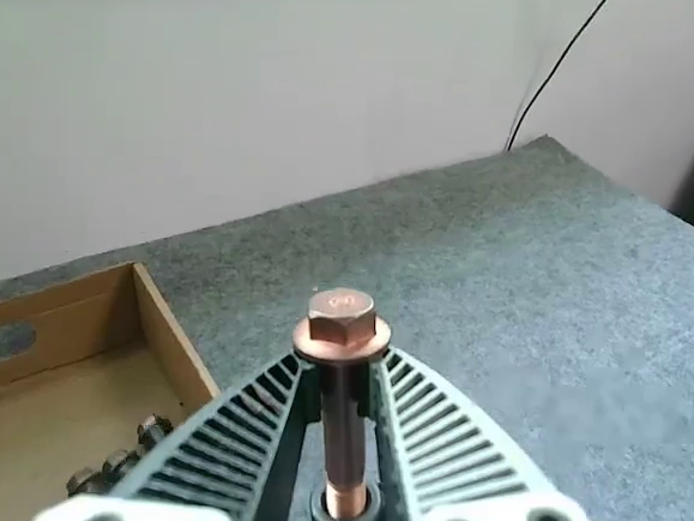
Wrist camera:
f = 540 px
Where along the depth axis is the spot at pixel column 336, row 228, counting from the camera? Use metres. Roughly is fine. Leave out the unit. 0.47
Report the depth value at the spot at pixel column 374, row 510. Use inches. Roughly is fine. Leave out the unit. 5
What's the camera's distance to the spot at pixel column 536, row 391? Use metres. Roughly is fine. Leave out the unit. 0.37
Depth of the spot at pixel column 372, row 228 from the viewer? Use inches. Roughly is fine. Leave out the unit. 19
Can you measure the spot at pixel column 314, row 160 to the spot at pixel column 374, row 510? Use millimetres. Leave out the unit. 417
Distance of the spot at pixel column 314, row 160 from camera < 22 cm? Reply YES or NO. NO
